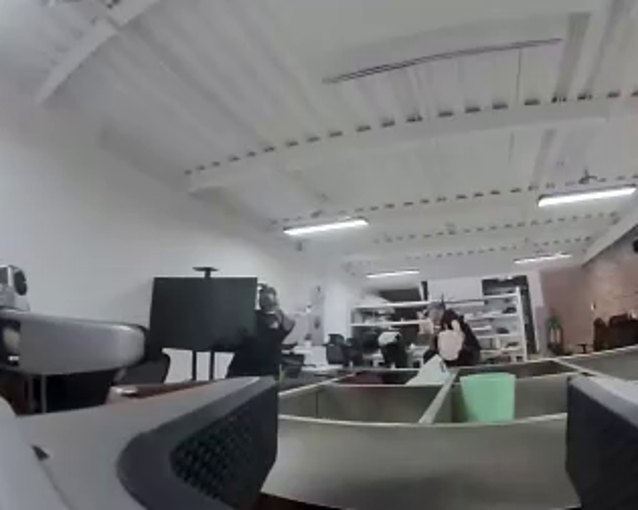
The green cup located at (487, 397) lies at roughly 0.32 metres from the camera.
The camera depth at the spot at (491, 401) is 0.32 metres.
From the spot at (604, 102) to the green cup located at (487, 397) it is 2.71 metres.
The spot at (428, 130) sits 2.26 metres from the camera.
The spot at (604, 102) has a depth from the camera of 1.52 metres.
